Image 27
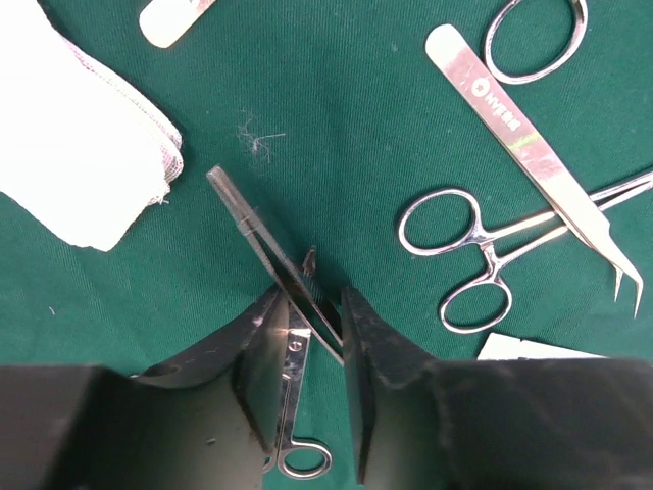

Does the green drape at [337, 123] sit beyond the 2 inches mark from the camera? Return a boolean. true
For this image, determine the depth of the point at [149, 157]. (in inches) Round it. 5 inches
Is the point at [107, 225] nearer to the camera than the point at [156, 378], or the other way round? the point at [156, 378]
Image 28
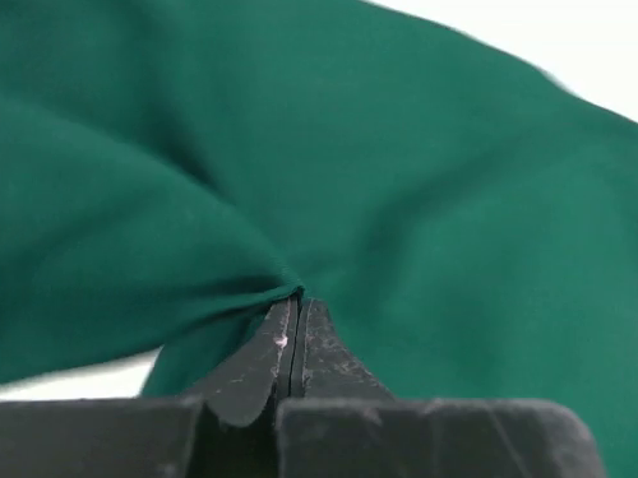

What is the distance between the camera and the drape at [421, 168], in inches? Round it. 10 inches
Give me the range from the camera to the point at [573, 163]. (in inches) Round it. 11 inches
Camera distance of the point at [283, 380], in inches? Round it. 3 inches
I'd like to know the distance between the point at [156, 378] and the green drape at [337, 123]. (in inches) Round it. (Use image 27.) 3 inches
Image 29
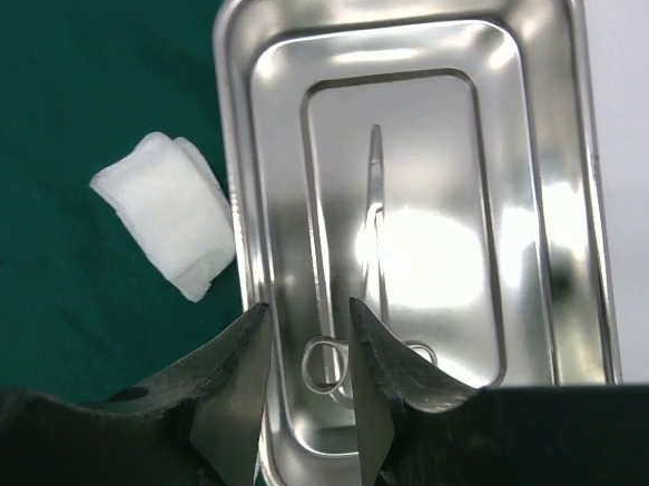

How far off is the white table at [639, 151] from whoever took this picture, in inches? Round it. 9 inches
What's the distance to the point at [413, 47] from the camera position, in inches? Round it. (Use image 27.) 4 inches
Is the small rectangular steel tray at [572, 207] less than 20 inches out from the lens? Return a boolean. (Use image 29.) true
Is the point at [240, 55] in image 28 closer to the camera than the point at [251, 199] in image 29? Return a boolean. false
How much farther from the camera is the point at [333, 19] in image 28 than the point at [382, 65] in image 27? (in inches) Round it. 6 inches
